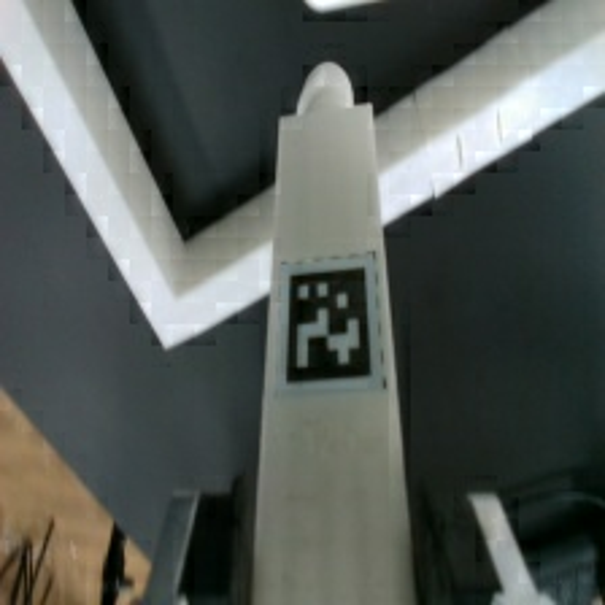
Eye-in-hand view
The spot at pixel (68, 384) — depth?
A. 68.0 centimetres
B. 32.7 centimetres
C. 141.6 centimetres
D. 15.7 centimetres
B
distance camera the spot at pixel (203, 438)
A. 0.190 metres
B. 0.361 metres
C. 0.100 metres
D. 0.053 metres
B
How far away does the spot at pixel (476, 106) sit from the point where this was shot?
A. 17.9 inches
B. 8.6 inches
B
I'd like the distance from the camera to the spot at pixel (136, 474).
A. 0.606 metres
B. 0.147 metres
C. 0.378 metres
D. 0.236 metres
C
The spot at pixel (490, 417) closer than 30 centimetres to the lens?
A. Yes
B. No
B
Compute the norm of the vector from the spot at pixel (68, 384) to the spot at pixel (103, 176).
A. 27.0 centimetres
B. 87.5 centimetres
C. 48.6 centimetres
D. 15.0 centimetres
D
